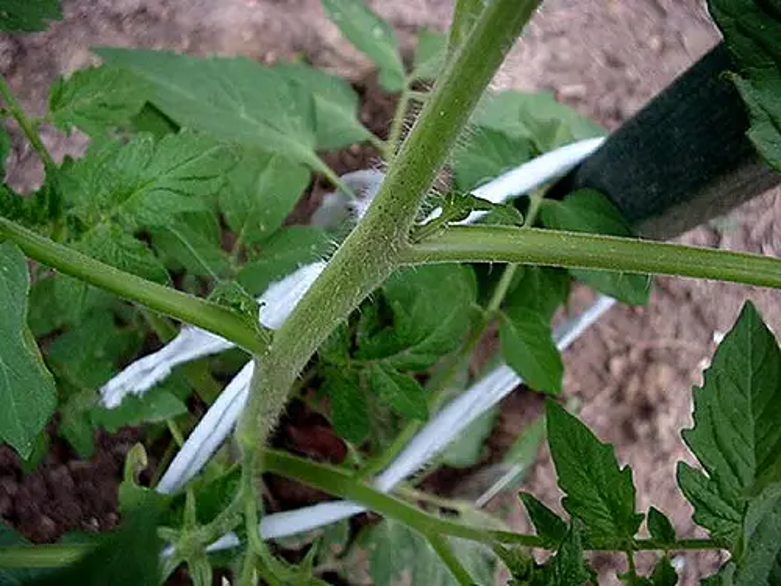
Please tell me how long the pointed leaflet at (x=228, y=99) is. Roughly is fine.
0.07 meters.
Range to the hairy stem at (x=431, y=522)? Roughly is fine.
0.48 meters.
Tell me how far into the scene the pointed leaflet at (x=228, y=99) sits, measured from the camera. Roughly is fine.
0.56 meters.
